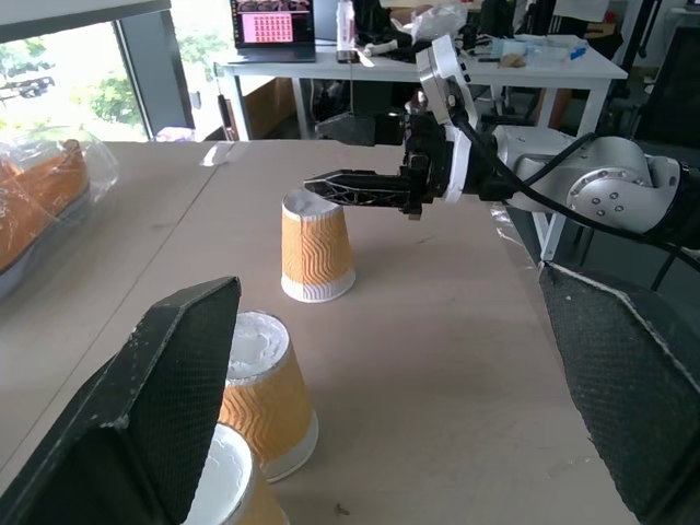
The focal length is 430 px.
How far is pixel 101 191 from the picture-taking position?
0.55 meters

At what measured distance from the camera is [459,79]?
288mm

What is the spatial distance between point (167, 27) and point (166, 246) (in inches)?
50.54

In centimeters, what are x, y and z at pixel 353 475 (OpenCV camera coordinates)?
(0.2, 12.8, 26.2)

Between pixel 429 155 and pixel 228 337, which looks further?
pixel 429 155

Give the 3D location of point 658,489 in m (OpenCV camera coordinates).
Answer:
(0.046, 0.034, 0.064)

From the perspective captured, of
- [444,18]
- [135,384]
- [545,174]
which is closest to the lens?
[135,384]

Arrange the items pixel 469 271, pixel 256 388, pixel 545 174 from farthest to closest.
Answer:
pixel 469 271, pixel 545 174, pixel 256 388

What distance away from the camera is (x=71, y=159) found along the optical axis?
1.609 feet

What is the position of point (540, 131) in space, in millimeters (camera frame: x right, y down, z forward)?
(142, -99, 320)

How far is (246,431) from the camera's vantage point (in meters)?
0.23

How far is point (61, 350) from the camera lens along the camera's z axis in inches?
13.77

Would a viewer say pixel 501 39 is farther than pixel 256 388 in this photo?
Yes

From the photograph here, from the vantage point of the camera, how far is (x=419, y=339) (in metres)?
0.35

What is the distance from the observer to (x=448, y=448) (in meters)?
0.28

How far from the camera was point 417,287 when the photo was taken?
40.5 cm

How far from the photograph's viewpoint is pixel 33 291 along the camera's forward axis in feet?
1.34

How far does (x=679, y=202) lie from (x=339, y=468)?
0.28 m

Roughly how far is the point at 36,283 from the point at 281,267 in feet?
0.79

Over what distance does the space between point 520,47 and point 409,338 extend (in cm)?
136.6

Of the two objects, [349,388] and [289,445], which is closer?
[289,445]

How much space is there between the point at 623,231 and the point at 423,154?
5.92 inches

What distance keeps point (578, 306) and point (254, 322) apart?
19.2 centimetres
